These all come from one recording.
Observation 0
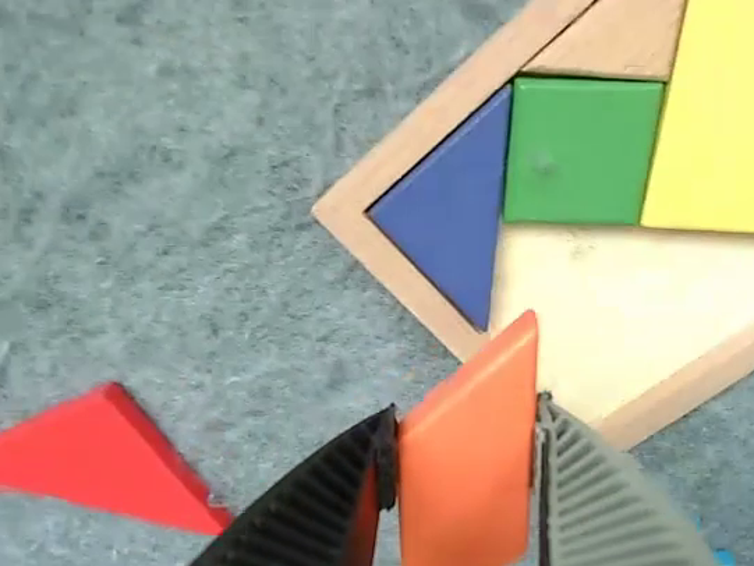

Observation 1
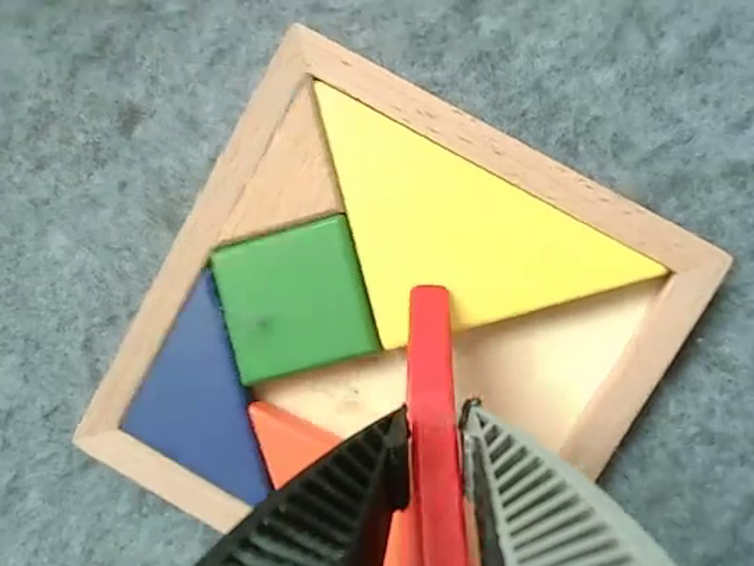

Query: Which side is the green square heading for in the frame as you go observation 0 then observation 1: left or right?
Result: left
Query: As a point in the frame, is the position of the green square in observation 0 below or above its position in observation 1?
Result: above
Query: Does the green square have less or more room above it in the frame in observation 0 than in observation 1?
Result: less
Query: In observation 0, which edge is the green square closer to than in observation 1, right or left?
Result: right
